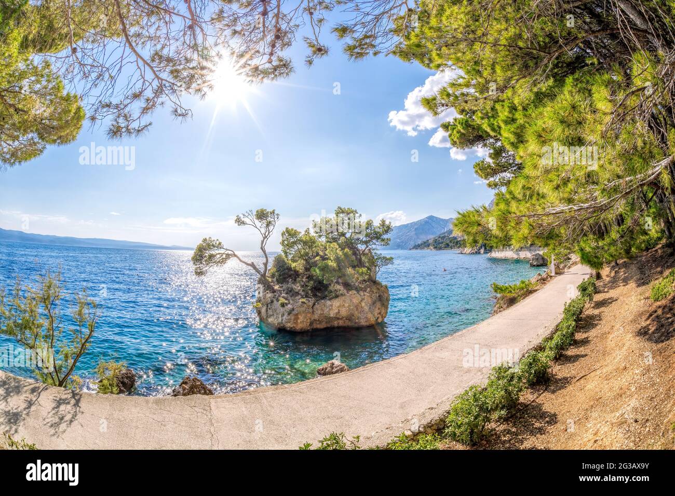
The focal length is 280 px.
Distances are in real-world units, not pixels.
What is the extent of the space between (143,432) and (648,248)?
1689cm

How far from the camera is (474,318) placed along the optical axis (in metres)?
20.7

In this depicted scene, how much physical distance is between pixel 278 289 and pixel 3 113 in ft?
52.6

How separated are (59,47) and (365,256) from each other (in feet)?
65.5

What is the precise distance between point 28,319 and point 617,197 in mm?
13169

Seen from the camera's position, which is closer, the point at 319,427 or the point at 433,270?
the point at 319,427

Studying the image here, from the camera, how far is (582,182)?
448cm

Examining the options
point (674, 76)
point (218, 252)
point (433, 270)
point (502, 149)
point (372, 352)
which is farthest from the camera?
point (433, 270)

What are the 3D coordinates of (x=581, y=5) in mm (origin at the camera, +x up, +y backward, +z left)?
(4133, -4812, -4160)

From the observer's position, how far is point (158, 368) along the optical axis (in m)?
13.5

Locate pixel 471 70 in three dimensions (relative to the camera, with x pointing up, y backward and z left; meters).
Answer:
(3.66, -5.80, -2.76)

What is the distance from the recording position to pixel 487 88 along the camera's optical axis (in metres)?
5.75

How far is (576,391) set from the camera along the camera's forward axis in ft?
16.1

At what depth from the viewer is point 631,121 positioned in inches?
146

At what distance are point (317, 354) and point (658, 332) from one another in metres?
13.0

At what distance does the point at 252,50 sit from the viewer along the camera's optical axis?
16.5ft

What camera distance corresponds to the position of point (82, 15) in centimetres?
468

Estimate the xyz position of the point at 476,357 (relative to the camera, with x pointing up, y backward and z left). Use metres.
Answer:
(-2.98, -7.66, -3.79)

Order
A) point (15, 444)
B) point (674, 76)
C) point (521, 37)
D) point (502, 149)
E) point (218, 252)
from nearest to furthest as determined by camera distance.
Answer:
1. point (674, 76)
2. point (15, 444)
3. point (521, 37)
4. point (502, 149)
5. point (218, 252)

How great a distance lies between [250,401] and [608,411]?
5906mm

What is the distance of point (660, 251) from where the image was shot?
34.7 ft

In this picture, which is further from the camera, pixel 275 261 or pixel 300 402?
pixel 275 261

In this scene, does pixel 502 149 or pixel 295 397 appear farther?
pixel 502 149
